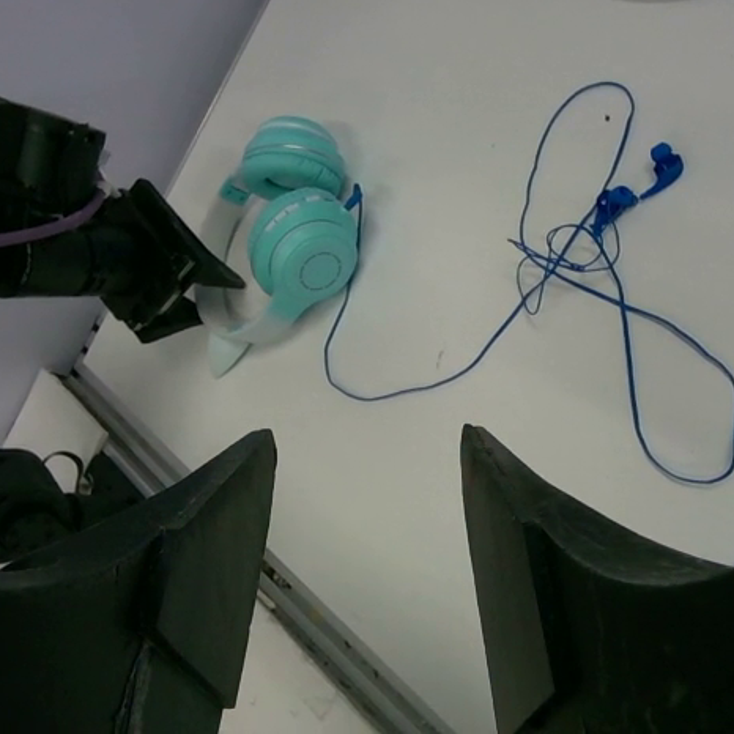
Operator: If a plan requires the ear cup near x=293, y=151 to be left of the gripper in the camera view, is that requirement met?
Options: yes | no
Robot: yes
Operator: Coming at the ear cup from the side nearest the gripper: is that from the right or left in the image?
Options: right | left
Robot: right
